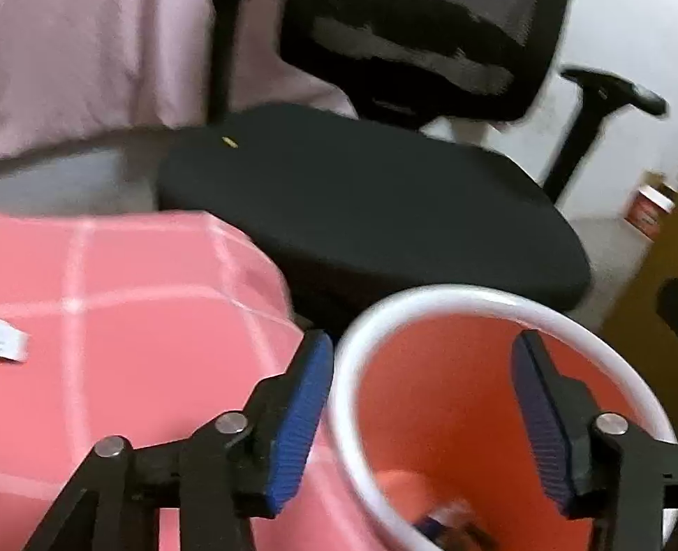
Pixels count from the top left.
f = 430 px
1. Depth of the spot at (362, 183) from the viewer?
It's about 19.1 in away.
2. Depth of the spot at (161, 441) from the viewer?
It's about 6.8 in away.
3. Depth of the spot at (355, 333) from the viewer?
It's about 12.1 in away.
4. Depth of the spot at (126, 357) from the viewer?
It's about 7.8 in away.
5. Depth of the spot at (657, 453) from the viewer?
It's about 2.3 in away.
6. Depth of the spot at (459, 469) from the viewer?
It's about 19.3 in away.
